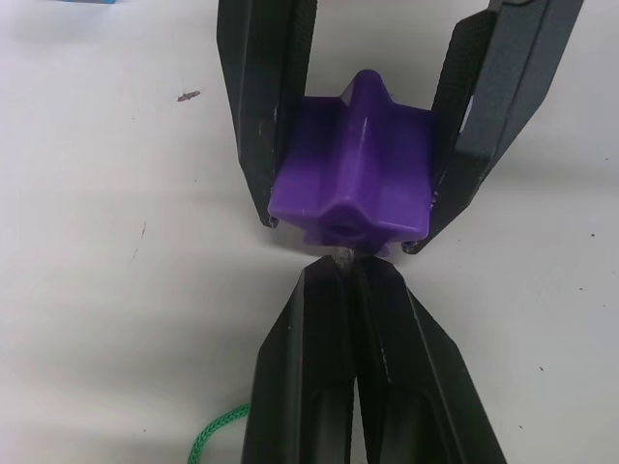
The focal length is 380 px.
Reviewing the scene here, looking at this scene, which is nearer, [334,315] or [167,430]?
[334,315]

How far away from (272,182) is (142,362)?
5.9 cm

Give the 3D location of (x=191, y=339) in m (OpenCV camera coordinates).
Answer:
(-0.031, 0.028, 0.098)

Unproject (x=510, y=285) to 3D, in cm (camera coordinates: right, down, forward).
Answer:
(5.1, 1.4, 9.7)

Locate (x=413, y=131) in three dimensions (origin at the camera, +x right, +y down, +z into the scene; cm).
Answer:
(2.1, -2.0, 7.7)

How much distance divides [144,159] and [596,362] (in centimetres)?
13.3

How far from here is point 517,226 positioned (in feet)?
0.332

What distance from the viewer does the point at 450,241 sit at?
0.101 m

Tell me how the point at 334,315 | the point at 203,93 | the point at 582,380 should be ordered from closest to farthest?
the point at 334,315
the point at 582,380
the point at 203,93

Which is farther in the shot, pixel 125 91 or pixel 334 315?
pixel 125 91

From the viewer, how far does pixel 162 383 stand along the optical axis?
3.74 inches

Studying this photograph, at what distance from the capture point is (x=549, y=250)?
0.325ft

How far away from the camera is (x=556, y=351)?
0.299 ft

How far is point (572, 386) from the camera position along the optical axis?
0.290 feet

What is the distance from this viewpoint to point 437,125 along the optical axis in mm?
77

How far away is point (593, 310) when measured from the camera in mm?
94

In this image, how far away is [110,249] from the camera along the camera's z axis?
108 millimetres

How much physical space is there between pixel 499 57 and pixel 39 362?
126 millimetres

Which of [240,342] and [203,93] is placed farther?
[203,93]

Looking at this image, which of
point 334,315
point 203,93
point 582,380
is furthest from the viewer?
point 203,93

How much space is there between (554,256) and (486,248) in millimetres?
17

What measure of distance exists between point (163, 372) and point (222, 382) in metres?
0.016
